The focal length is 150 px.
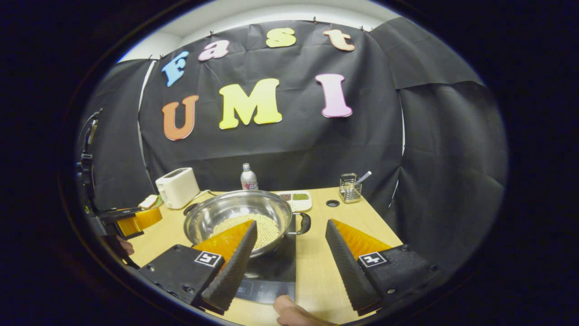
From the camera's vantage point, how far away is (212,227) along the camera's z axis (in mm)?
318

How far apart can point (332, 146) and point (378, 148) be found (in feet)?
0.93

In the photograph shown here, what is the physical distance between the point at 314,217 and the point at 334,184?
0.39 metres

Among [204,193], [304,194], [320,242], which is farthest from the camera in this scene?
[204,193]

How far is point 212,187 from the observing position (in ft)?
2.74

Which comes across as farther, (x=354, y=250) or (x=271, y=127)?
(x=271, y=127)

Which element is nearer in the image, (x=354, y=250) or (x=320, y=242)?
(x=354, y=250)

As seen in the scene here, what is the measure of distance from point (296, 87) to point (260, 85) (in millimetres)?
199

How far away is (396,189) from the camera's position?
771mm

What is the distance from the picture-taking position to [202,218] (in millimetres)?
317

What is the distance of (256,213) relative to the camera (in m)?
0.39

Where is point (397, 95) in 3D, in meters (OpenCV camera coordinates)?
(0.652, -0.485, 0.589)

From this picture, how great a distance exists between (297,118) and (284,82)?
0.26m

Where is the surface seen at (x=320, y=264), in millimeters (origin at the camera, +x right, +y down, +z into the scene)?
(69, 255, 253)

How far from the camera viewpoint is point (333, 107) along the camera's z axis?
2.208ft

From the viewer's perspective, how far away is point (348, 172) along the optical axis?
774 mm

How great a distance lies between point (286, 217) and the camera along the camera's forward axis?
31.7 cm

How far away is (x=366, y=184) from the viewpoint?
30.69 inches

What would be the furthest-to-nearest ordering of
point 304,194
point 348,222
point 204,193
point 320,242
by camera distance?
1. point 204,193
2. point 304,194
3. point 348,222
4. point 320,242

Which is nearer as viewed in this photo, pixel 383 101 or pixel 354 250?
pixel 354 250

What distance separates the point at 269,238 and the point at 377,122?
0.80m

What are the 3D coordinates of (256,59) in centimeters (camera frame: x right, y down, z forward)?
(-20.4, -73.3, 62.8)

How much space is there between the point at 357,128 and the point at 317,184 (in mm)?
418
